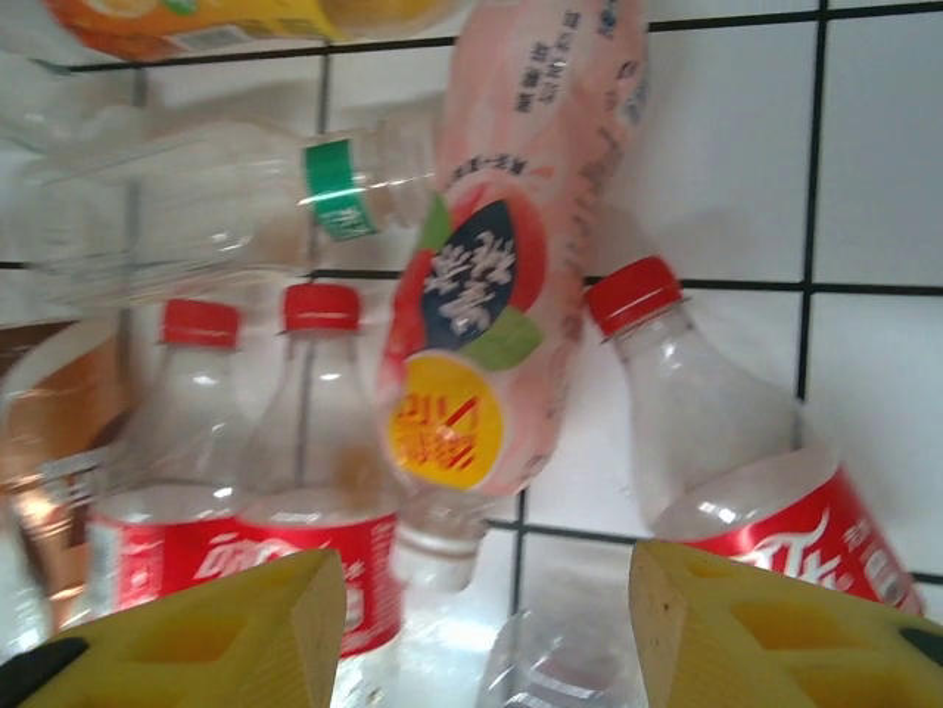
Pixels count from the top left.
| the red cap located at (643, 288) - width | 17 millimeters |
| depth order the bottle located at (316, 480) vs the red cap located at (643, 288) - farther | The bottle |
